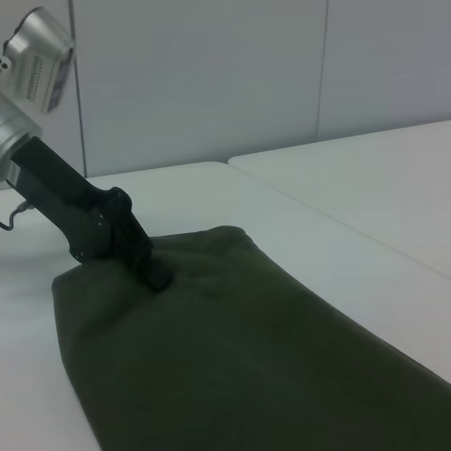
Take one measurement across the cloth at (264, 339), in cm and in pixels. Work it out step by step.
True size ≈ 22.9 cm
Edge pixels: (59, 339), (378, 339)
Size in pixels = 378 - 59 = 319 px
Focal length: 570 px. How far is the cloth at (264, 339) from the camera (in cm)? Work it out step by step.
Distance = focal length * true size / size in pixels = 570 * 22.9 / 319 = 40.9 cm
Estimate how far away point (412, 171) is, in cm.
76.4
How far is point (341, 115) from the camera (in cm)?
93.2
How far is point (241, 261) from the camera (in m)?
0.517
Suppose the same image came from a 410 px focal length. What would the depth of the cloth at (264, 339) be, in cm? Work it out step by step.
Distance = focal length * true size / size in pixels = 410 * 22.9 / 319 = 29.4 cm
